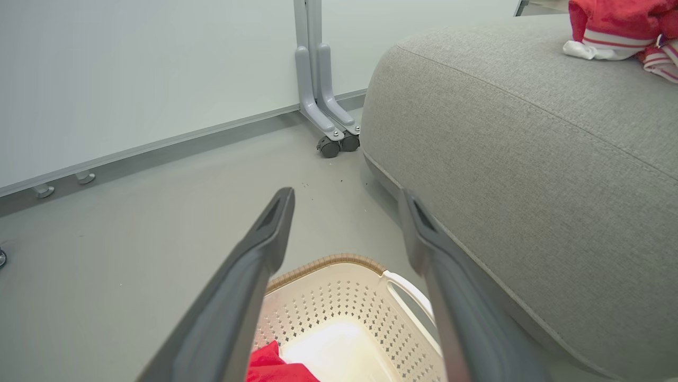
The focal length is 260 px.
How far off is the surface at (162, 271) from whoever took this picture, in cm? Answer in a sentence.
It's about 46.7 centimeters away.

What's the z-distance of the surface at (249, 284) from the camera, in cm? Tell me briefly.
Maybe 6.8 centimeters.

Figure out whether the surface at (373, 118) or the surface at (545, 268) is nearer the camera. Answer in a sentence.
The surface at (545, 268) is closer to the camera.

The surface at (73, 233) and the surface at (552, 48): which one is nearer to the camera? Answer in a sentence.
The surface at (552, 48) is the nearer one.

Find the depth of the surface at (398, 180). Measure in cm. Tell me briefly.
Looks like 47.7 centimeters.

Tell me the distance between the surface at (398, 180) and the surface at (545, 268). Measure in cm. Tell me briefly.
Close to 25.1 centimeters.

